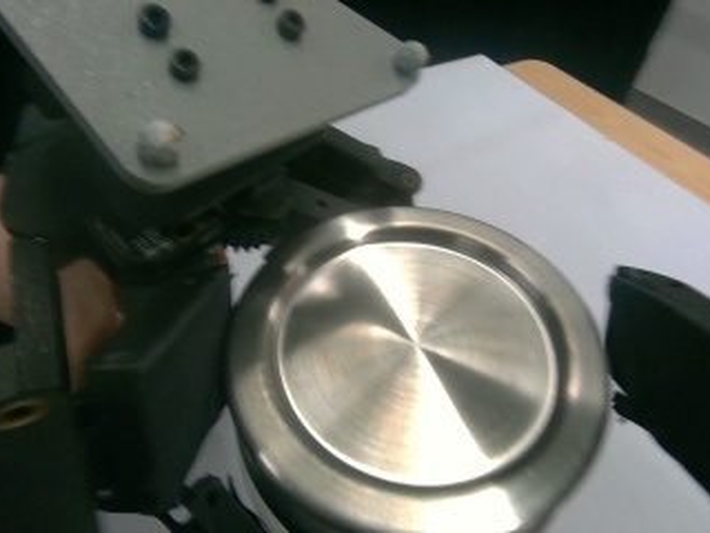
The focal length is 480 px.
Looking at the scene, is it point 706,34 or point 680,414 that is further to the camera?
point 706,34

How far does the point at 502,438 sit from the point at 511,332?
0.075 feet

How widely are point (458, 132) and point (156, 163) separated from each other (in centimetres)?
42.9

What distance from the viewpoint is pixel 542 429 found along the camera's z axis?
0.290 feet

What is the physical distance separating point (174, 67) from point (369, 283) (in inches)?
1.88

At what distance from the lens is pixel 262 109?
7.6 centimetres

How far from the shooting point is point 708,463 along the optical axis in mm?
69

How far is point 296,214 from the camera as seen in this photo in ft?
0.433

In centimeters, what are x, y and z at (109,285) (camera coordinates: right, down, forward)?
(-6.0, 0.5, 12.1)

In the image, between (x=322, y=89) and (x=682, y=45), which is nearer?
(x=322, y=89)

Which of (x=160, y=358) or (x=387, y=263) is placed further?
(x=387, y=263)

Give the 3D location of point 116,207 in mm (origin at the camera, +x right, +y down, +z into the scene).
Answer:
(-50, -12, 104)

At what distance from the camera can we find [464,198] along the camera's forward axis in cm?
39.6

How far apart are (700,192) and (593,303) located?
22.4cm

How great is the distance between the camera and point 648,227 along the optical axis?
379 millimetres

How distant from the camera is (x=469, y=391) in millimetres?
86

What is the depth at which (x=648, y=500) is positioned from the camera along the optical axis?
0.779ft

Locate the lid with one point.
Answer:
[418, 367]
